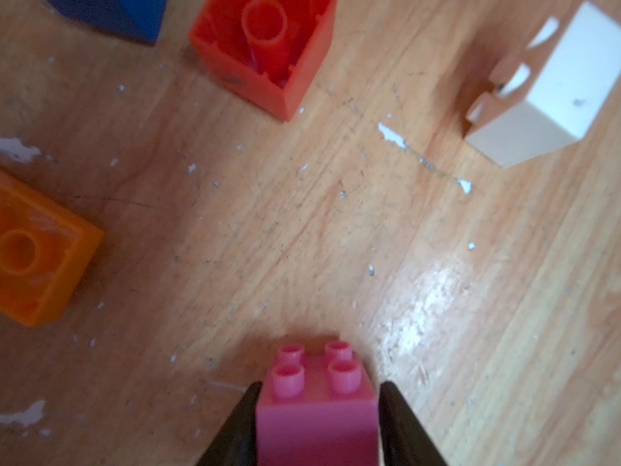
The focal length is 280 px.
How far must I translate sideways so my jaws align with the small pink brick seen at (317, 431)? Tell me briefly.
About 0.1 centimetres left, I think.
